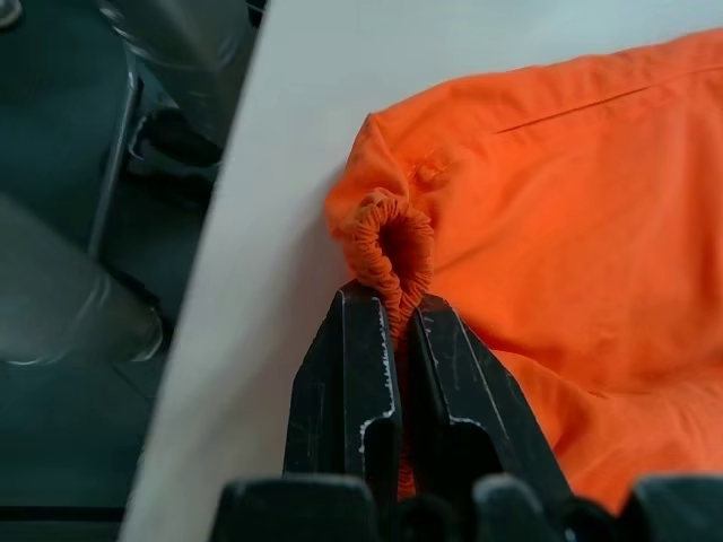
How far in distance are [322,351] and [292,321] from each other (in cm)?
6.7

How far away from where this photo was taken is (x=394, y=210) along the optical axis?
81 mm

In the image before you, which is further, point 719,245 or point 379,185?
point 719,245

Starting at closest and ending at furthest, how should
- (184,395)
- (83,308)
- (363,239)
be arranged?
1. (363,239)
2. (184,395)
3. (83,308)

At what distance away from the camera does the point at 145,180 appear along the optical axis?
781mm

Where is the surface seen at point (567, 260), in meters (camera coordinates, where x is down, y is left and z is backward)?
(-0.003, -0.061, -0.128)

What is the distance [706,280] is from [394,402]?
13.4cm

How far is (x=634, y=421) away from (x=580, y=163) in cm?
7.9

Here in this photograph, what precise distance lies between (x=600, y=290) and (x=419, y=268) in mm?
73

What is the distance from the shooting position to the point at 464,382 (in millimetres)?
65

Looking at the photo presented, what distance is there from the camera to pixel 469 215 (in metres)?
0.12

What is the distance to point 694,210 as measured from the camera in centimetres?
14.8

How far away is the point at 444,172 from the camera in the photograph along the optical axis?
11.8 centimetres

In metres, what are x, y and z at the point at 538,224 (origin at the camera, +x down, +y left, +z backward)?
(-0.014, -0.053, -0.130)

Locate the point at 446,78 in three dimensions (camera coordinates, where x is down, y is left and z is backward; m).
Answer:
(-0.072, -0.034, -0.165)

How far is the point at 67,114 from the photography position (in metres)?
0.82

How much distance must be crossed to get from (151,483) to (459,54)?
0.18 metres

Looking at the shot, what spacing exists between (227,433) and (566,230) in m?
0.12

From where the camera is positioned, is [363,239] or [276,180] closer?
[363,239]

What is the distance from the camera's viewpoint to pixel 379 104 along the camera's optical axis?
0.506 feet

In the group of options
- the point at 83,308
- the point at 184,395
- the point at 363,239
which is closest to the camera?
the point at 363,239

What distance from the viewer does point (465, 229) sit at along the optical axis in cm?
11.6

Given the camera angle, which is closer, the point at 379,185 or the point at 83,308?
the point at 379,185
